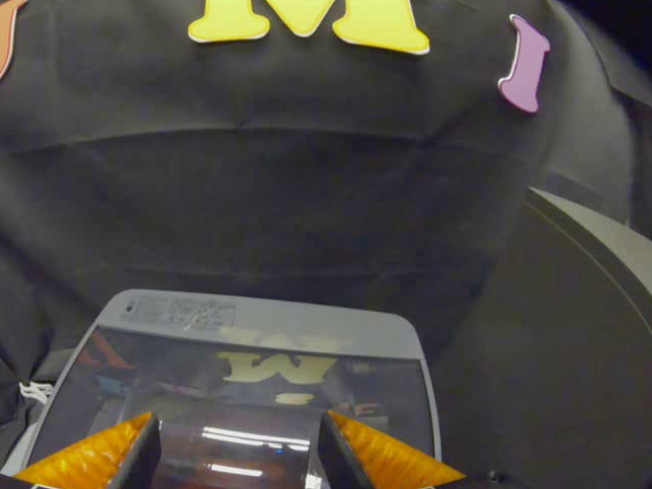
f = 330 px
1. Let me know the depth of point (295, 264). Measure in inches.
20.6 inches.
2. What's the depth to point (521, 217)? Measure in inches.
22.6 inches.
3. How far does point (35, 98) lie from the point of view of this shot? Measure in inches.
12.2 inches.
